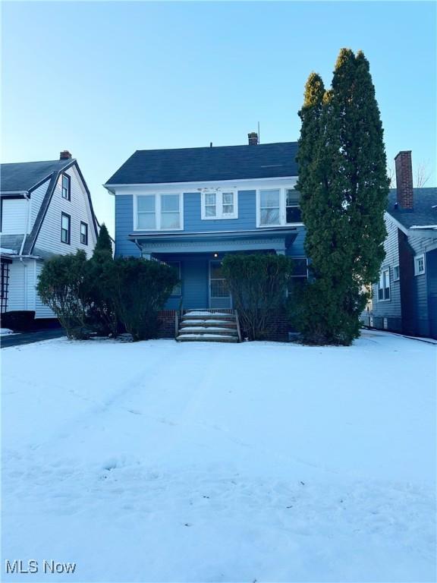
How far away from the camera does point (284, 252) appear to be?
12406 mm

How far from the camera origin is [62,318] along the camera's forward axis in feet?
34.5

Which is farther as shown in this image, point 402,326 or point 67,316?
point 402,326

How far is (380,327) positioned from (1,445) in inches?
713

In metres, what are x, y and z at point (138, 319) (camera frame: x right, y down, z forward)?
(-2.30, 0.80, 10.26)

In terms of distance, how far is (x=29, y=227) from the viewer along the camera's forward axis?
18.0 meters

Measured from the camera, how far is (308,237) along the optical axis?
10250mm

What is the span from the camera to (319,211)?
9.88 metres

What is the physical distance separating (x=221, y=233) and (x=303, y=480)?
9798 millimetres

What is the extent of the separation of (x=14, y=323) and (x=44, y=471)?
1528 cm

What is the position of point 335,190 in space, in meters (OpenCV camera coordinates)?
(3.19, -2.75, 9.70)

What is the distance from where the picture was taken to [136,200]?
14.8 meters

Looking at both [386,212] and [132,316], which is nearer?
[132,316]

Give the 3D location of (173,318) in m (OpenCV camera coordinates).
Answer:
(-1.43, 0.85, 11.30)

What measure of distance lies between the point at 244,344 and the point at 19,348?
5.95 metres

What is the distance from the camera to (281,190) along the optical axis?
14.2 meters

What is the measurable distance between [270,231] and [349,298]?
3.50 m

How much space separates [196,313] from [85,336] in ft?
11.4

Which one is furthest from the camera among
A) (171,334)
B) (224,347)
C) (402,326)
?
(402,326)

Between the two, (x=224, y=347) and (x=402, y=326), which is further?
(x=402, y=326)

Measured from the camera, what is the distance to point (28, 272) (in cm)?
1748

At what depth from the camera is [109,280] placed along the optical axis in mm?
9805

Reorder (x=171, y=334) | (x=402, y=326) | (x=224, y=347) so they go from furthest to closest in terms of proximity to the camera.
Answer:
(x=402, y=326), (x=171, y=334), (x=224, y=347)
